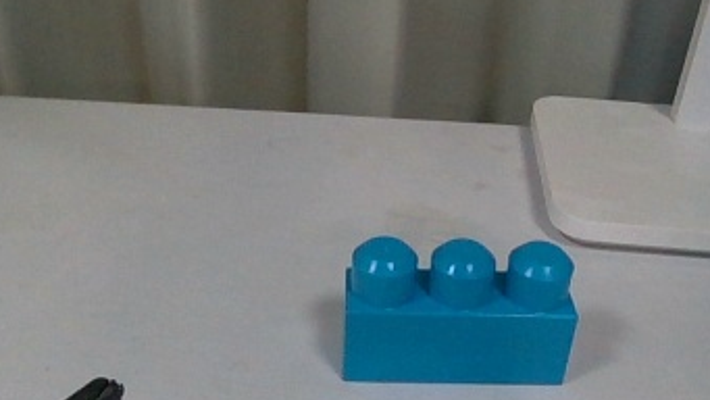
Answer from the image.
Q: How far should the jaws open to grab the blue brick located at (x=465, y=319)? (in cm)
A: The blue brick located at (x=465, y=319): about 6.1 cm.
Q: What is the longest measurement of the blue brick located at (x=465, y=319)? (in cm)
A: Around 9.5 cm long.
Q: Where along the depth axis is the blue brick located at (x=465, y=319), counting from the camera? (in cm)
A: Its depth is about 33.8 cm.
